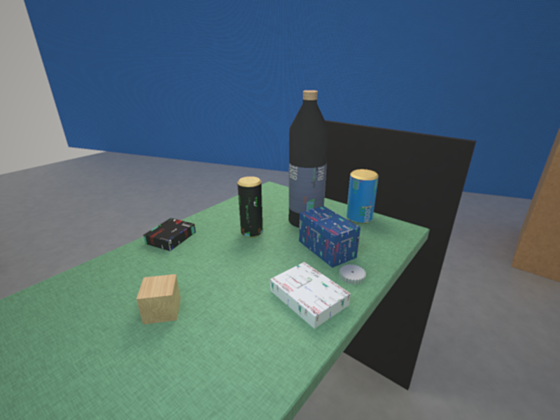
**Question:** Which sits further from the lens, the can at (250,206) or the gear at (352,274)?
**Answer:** the can

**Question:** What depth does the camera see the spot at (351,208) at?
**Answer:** approximately 792 mm

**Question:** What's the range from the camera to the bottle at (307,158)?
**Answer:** approximately 699 mm

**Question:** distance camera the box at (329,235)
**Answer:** approximately 617 mm

